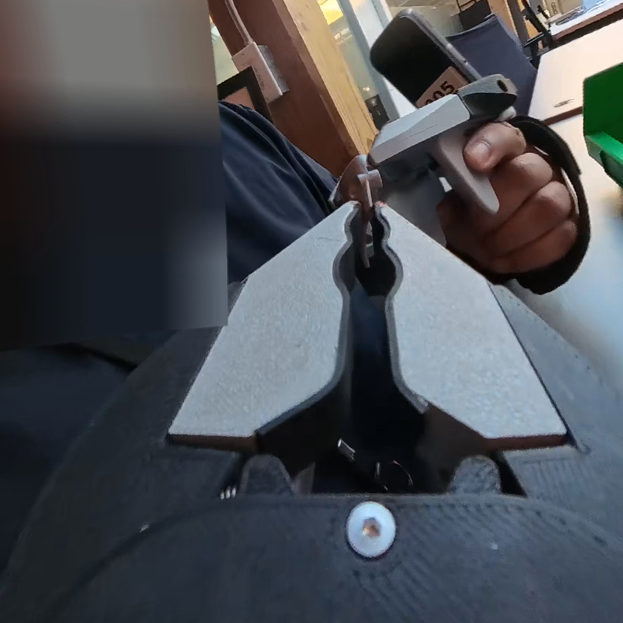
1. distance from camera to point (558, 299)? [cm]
27.7 cm.
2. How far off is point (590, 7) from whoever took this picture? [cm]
261.3 cm.
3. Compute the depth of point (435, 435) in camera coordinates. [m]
0.071 m.
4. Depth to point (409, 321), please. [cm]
8.5 cm.
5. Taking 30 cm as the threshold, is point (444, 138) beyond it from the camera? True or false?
False.
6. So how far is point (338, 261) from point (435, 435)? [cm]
4.8 cm.
